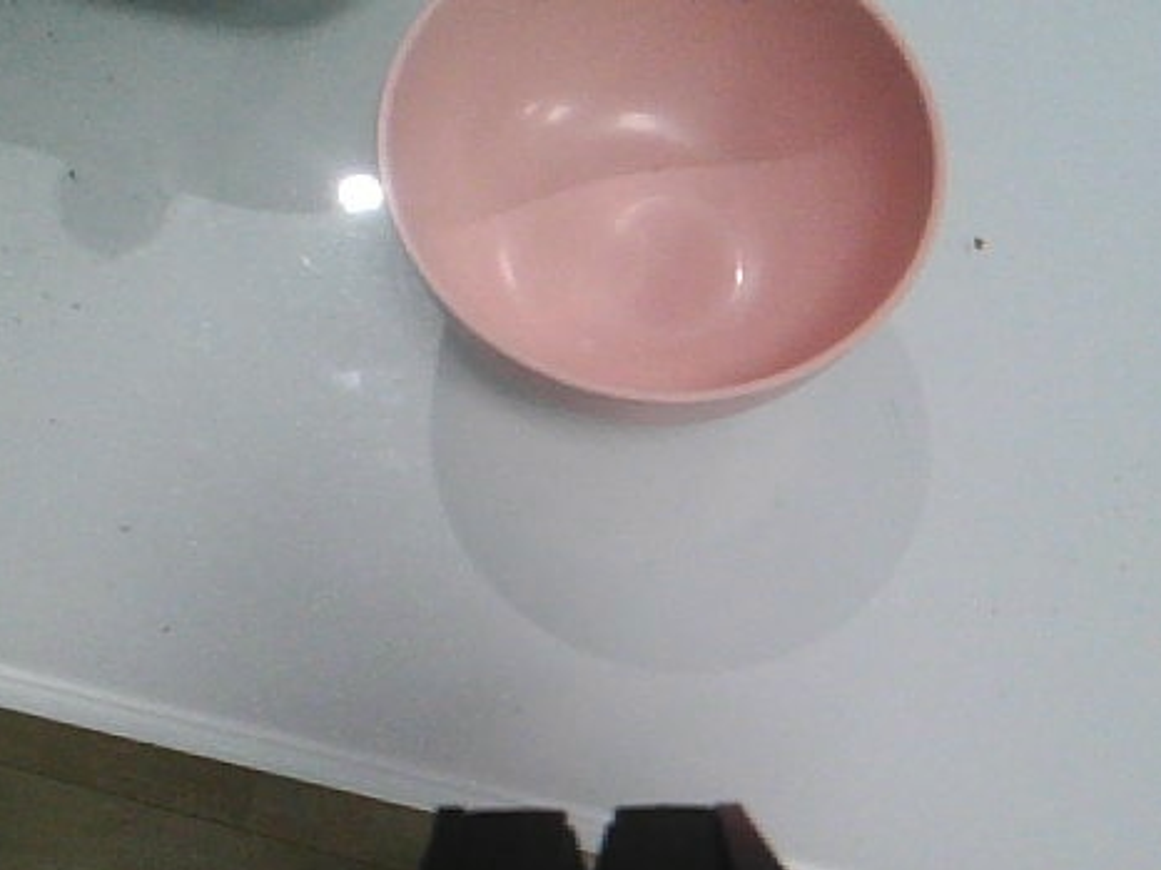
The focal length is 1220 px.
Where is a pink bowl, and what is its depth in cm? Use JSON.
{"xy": [666, 200], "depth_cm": 34.3}
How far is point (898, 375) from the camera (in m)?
0.344
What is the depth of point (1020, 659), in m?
0.323
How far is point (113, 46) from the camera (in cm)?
35.9
